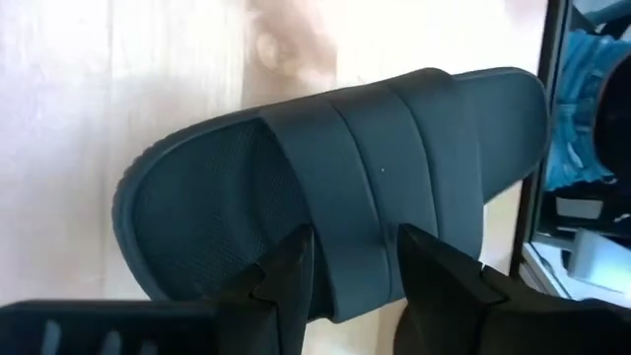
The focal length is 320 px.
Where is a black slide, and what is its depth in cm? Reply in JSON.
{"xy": [356, 161], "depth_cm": 10.5}
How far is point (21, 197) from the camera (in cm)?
10.4
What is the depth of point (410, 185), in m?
0.112
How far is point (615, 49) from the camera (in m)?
0.645
